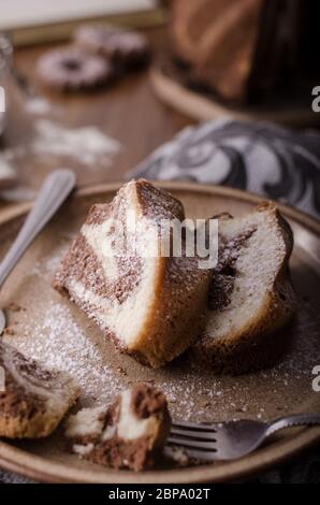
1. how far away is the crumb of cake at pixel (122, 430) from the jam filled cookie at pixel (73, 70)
0.499 metres.
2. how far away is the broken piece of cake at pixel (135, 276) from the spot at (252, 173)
0.194 metres.
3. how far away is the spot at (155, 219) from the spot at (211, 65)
0.374 metres.
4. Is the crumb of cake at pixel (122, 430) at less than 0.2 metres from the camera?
No.
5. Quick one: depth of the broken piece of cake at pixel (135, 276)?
0.528 metres.
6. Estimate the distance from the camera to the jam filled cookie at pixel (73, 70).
0.931 metres.
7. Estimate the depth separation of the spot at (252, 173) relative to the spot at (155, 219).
0.166 metres.
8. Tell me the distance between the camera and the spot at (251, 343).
0.533 metres.
